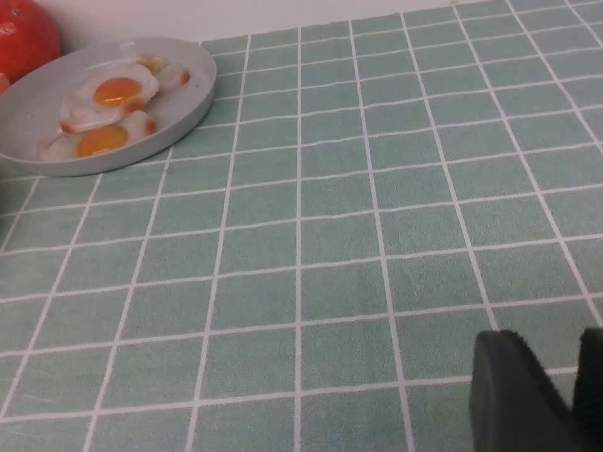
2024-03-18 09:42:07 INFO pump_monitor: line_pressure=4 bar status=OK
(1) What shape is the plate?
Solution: Round
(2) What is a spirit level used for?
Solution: A spirit level is used to check whether a surface is perfectly horizontal or vertical.
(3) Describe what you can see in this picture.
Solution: A grey plate with what look like fried eggs sits at the upper left of a green surface with a grid of pale lines. Part of a shiny red object shows in the top left corner. Dark gripper fingers are visible at the bottom right, and most of the surface is empty.
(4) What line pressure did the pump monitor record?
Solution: The pump monitor recorded a line pressure of 4 bar.
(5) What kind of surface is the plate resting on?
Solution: A green surface with pale grid lines
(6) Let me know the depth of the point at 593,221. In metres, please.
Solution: 0.312
